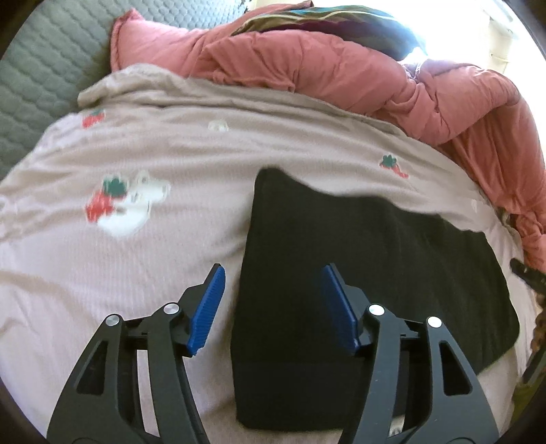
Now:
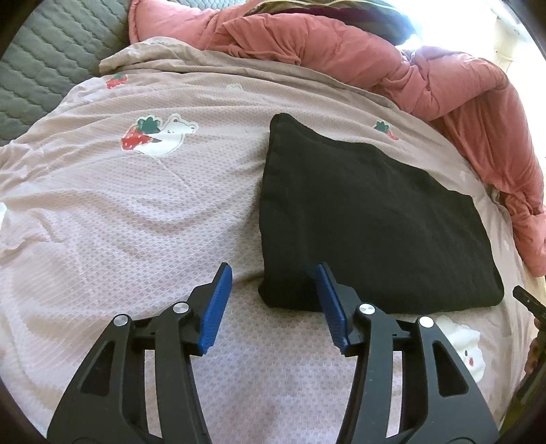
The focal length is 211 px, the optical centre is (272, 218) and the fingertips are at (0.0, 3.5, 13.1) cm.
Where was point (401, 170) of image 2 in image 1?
[412, 225]
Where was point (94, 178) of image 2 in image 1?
[58, 260]
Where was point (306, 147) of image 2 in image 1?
[299, 212]
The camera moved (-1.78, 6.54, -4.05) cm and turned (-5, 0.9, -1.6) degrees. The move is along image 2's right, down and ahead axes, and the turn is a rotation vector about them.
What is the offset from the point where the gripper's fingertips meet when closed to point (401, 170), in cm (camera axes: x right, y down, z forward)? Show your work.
In image 1: (412, 225)
Lens distortion: too large to triangulate
Depth ≈ 26.8 cm
Right of the camera ≈ 19.3 cm
Down from the camera ≈ -7.1 cm
From the fingertips = (right, down, depth) - fingertips = (19.3, -7.1, 26.8) - (0.0, 3.5, 13.1) = (19.3, -10.6, 13.7) cm
Would closing now pinch that exact spot? no
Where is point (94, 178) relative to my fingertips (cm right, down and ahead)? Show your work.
In image 1: (58, 260)
Lens distortion: too large to triangulate
Depth ≈ 15.7 cm
Right of the camera ≈ -18.6 cm
Down from the camera ≈ -4.1 cm
From the fingertips = (right, down, depth) - fingertips = (-18.6, -4.1, 15.7) - (0.0, 3.5, 13.1) = (-18.6, -7.6, 2.6) cm
Would closing now pinch that exact spot? no
